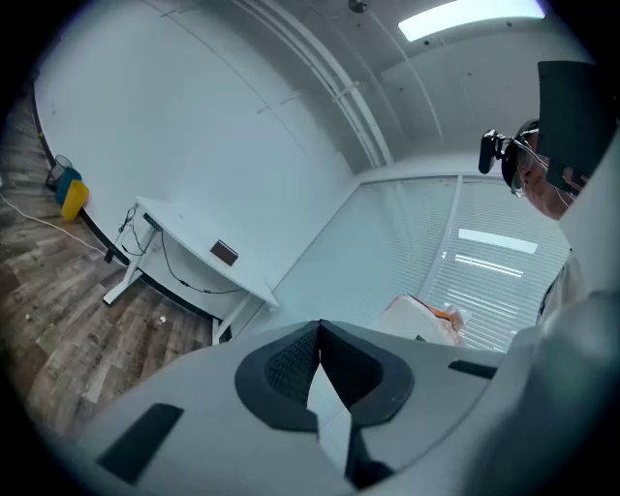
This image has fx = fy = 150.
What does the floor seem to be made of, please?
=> The floor seems to be made of wood or wood-look planks.
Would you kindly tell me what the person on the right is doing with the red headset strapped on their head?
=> The headset on the person's head is black, not red, and what they are doing with it isn't clear.
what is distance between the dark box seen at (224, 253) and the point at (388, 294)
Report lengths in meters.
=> 1.2m
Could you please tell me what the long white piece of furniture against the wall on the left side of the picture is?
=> A white table
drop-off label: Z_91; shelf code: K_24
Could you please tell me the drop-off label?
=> Z_91
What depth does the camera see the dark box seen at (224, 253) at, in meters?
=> 1.1m
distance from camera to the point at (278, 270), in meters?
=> 1.9m
